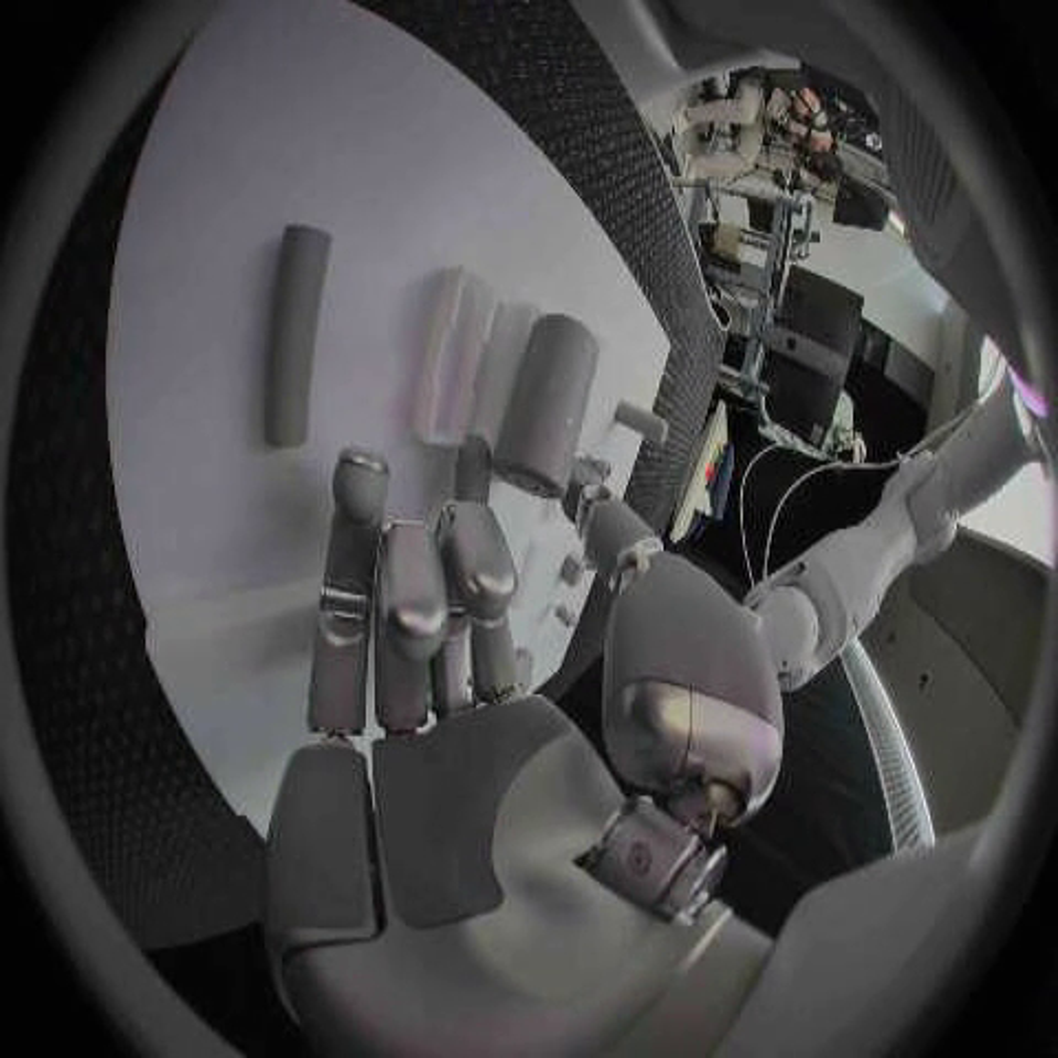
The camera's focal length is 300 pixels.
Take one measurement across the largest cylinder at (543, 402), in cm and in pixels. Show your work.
True size ~ 3.3 cm
Opposite edges: (511, 394), (583, 414)
Size in the image = sqrt((583 - 511)**2 + (414 - 394)**2) = 75 px
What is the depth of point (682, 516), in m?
1.188
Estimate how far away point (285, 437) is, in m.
0.072
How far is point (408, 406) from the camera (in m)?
0.115
